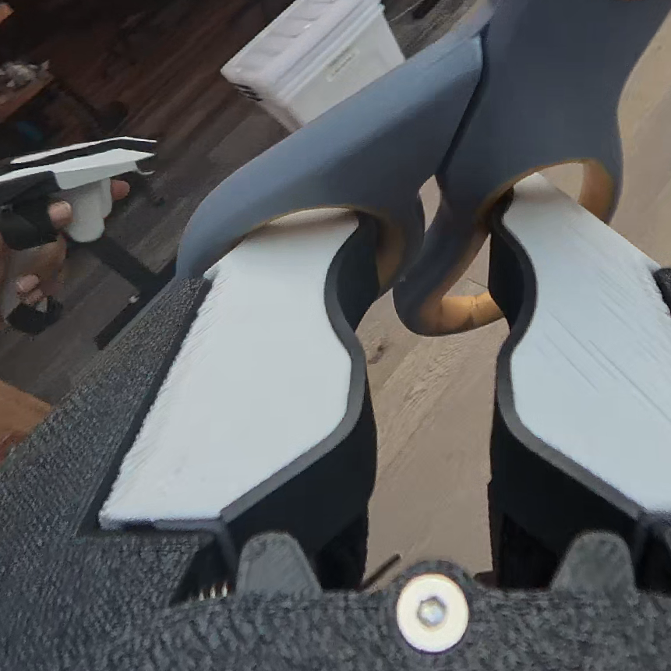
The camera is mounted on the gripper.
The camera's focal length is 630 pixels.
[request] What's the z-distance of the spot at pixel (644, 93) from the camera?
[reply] Depth: 151.9 centimetres.
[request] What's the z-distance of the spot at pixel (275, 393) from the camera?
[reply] Depth: 8.1 centimetres.
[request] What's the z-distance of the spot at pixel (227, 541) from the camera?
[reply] Depth: 7.1 centimetres.
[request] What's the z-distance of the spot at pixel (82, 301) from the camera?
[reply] Depth: 293.9 centimetres.
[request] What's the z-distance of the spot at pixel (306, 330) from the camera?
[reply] Depth: 8.8 centimetres.
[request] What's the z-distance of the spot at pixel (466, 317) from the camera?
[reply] Depth: 14.1 centimetres.
